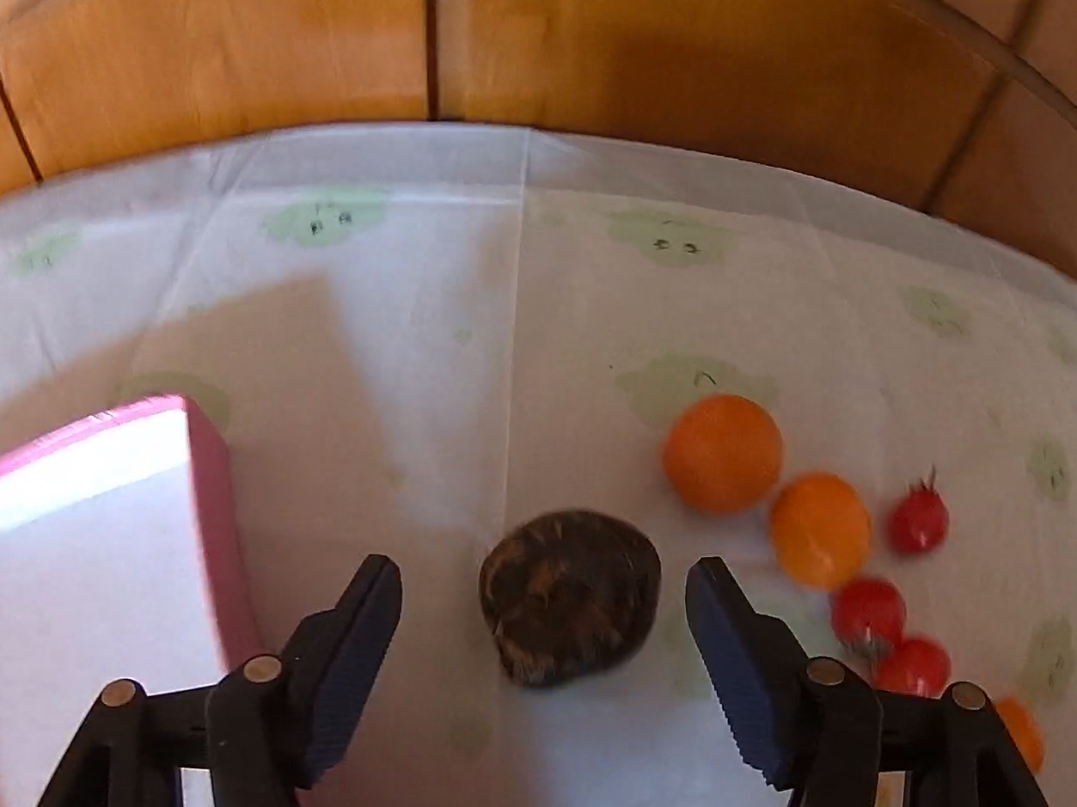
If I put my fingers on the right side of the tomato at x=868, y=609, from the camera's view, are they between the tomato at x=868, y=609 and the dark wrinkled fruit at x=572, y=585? no
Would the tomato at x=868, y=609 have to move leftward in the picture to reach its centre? yes
